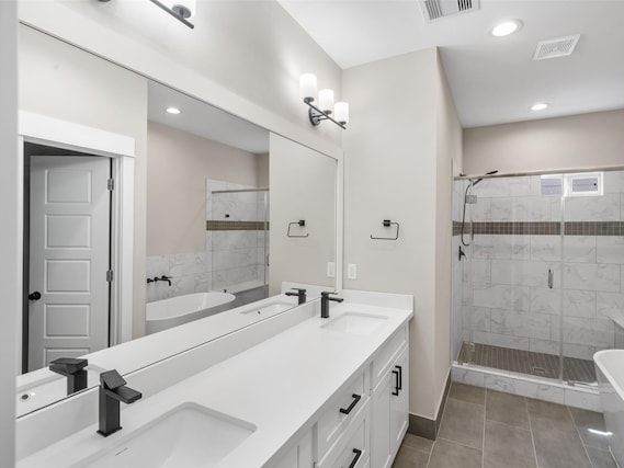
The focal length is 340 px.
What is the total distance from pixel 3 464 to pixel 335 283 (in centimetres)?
224

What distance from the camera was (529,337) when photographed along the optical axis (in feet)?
11.8

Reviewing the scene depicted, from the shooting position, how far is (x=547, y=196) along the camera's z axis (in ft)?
11.2

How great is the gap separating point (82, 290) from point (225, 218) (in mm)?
628

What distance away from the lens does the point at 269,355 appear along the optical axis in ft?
4.99

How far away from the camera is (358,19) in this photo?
2.00m

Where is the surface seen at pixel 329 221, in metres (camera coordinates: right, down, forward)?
(0.13, -0.09, 2.44)

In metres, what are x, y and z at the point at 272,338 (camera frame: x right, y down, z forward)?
(-0.20, 0.54, 1.77)

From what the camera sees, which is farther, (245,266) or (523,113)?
(523,113)

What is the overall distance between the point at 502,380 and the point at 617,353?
2.91ft

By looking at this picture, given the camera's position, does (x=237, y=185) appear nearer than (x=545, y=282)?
Yes

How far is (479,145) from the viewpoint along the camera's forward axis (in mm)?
4053

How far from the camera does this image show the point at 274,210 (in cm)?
187

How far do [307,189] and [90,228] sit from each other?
1.36 metres

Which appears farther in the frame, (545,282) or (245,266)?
(545,282)

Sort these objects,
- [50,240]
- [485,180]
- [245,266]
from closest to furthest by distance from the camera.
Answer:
[50,240] → [245,266] → [485,180]

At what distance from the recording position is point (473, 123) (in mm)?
3916

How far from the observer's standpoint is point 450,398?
2.82 metres

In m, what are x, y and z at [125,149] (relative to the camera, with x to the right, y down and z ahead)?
(-0.61, -0.27, 1.11)

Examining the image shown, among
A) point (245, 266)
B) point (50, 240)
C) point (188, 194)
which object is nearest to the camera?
point (50, 240)

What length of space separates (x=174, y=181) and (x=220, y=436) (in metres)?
0.89

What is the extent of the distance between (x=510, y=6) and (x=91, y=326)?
250 centimetres

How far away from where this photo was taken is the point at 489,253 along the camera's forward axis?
148 inches
